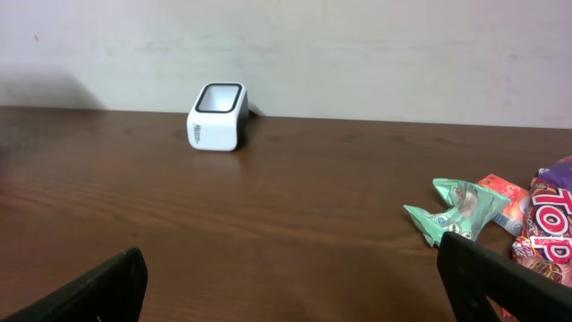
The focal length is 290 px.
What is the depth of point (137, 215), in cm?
36.8
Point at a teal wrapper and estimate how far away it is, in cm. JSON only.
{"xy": [475, 202], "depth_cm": 30.7}
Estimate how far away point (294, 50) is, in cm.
54.7
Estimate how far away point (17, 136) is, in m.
0.582
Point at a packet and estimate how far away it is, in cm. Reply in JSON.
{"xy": [509, 218], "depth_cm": 31.8}
